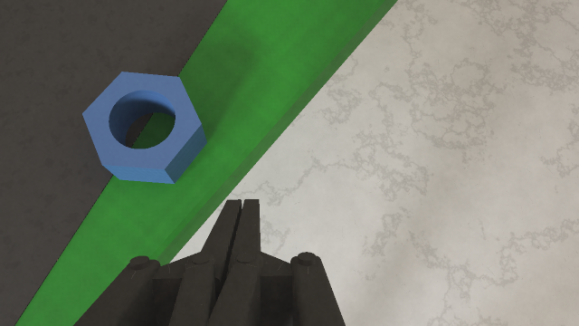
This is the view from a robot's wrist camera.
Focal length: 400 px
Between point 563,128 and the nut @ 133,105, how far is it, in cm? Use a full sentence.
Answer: The Euclidean distance from the nut @ 133,105 to point 563,128 measures 132.4cm.
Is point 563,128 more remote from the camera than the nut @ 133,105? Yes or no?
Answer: Yes
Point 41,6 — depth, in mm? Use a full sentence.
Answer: The distance between the lens and point 41,6 is 184mm.
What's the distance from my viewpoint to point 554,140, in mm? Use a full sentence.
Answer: Looking through the camera, point 554,140 is about 1145mm away.
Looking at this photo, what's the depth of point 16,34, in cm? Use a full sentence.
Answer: The depth of point 16,34 is 17.9cm.
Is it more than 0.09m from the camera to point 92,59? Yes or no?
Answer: Yes
